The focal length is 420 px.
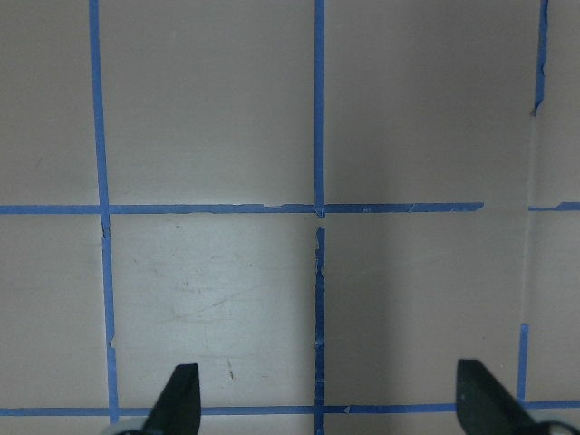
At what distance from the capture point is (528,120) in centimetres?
46.8

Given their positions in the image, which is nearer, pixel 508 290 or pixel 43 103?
pixel 43 103

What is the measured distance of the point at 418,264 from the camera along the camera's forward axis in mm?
483

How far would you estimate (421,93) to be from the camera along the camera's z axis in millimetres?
463

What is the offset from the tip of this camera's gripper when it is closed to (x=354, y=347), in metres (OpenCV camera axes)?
(0.060, 0.093, 0.331)

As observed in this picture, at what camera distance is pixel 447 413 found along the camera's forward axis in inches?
19.78

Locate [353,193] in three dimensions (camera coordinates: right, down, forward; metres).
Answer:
(0.069, -0.029, 0.473)

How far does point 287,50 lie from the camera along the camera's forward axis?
1.493 ft

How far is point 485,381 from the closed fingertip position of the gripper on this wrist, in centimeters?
5.7

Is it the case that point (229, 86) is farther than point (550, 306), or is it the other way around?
point (550, 306)

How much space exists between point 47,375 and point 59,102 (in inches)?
12.31

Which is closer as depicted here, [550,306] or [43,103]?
[43,103]

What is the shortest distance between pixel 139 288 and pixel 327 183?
246 mm

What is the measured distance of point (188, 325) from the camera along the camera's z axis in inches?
19.11

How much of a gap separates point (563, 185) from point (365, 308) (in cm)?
26.4

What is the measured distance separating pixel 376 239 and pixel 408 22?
0.786 ft

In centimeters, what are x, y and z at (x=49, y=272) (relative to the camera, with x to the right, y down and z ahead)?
(-27.6, 6.0, 47.6)

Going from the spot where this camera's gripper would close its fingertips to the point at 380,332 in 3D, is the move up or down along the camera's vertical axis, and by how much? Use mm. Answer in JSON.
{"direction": "down", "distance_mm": 74}

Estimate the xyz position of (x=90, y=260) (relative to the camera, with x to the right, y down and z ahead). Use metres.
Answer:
(-0.229, 0.047, 0.475)

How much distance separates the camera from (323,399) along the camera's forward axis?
0.498 meters

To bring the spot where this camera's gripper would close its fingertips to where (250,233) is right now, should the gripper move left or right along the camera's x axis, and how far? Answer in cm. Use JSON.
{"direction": "left", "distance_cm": 6.0}

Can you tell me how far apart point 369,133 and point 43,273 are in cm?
39.9

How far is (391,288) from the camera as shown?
1.591 feet

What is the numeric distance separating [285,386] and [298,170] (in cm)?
25.3

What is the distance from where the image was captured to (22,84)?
0.454 meters
